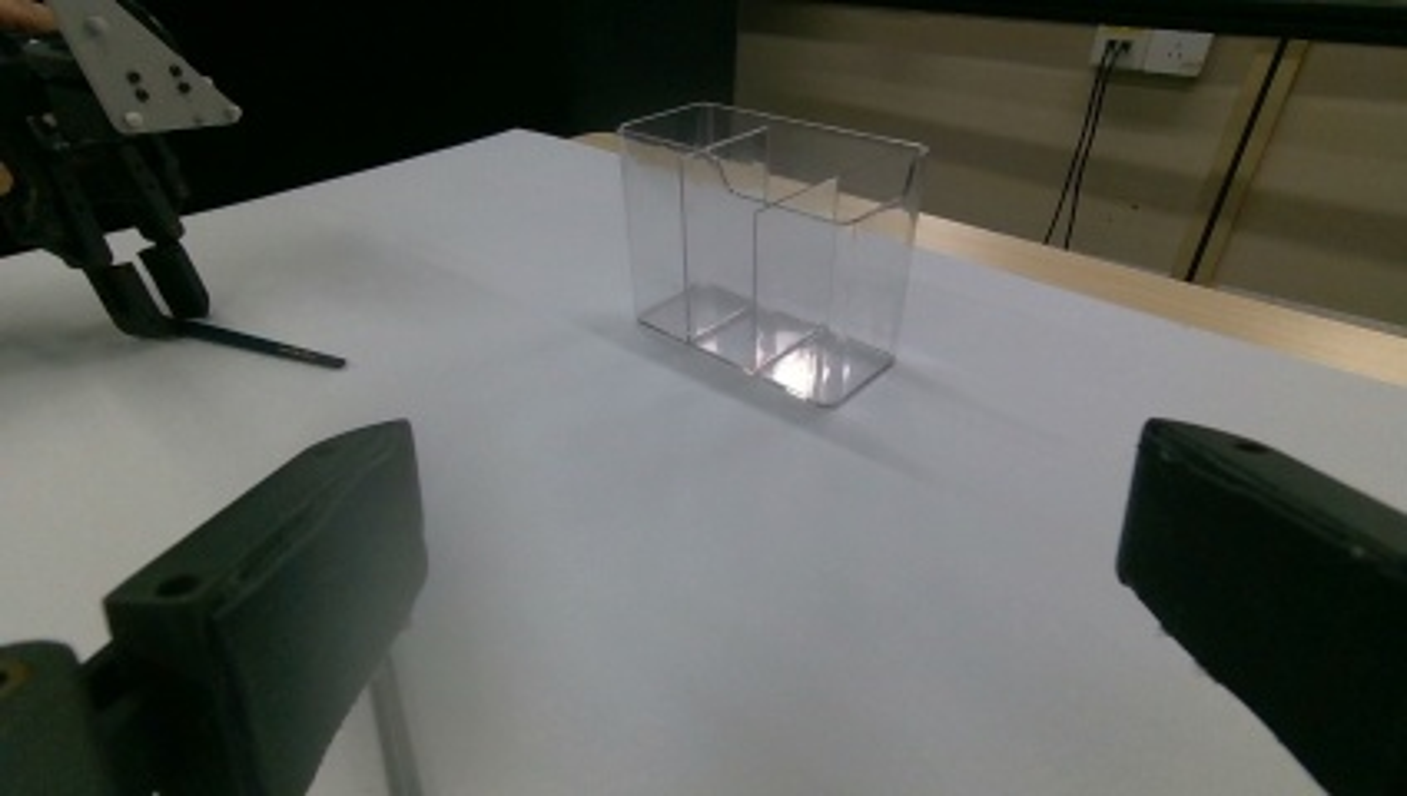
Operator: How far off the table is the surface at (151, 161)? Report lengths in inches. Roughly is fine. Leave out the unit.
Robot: 3
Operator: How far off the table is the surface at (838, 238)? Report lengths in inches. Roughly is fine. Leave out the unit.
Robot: 3
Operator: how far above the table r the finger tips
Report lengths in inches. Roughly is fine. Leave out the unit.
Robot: 5
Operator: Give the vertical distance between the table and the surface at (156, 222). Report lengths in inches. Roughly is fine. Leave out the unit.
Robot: 2
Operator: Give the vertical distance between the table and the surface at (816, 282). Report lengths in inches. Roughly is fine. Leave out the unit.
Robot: 2
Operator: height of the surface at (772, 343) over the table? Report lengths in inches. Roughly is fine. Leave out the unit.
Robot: 1
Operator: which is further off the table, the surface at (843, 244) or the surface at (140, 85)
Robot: surface at (140, 85)
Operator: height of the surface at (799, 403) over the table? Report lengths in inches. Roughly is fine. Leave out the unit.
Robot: 0
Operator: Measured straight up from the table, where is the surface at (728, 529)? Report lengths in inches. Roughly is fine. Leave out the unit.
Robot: 0
